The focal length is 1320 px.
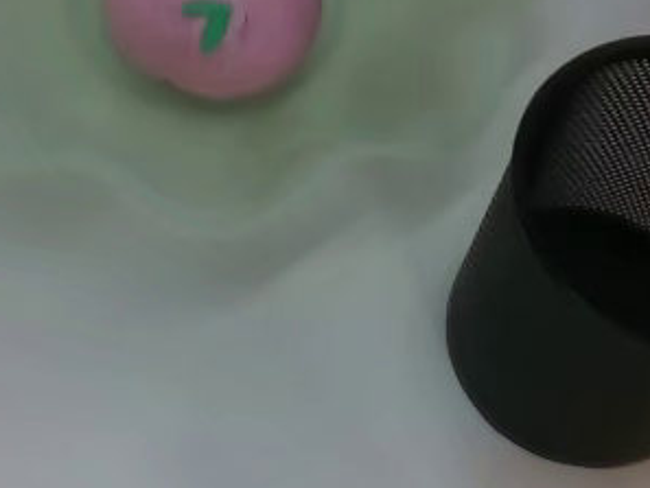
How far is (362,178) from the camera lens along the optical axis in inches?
16.53

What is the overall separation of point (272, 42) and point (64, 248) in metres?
0.09

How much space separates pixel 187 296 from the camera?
398 millimetres

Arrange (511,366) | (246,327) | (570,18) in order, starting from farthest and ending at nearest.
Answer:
(570,18)
(246,327)
(511,366)

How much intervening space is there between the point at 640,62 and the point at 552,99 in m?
0.03

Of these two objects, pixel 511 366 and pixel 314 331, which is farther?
pixel 314 331

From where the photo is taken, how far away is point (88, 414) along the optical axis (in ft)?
1.25

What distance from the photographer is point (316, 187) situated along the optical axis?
1.368 feet

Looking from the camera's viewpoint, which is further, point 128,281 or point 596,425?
point 128,281

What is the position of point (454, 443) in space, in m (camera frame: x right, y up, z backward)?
(0.037, -0.057, -0.388)

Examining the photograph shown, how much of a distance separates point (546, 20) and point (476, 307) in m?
0.13

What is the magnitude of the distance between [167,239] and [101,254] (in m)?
0.02

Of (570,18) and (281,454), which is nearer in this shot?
(281,454)

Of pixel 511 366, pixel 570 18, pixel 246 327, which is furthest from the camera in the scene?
pixel 570 18

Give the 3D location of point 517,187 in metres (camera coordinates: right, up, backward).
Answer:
(0.044, 0.013, -0.307)

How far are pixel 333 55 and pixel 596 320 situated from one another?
16.8cm

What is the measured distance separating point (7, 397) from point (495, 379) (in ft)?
0.45

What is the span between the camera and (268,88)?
1.340 feet

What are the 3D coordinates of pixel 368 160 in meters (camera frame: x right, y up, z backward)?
(0.014, 0.027, -0.422)

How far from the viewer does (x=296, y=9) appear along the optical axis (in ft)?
1.28

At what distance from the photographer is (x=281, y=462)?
382 mm

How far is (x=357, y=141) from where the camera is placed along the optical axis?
0.42 metres

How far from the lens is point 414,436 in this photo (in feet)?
1.27
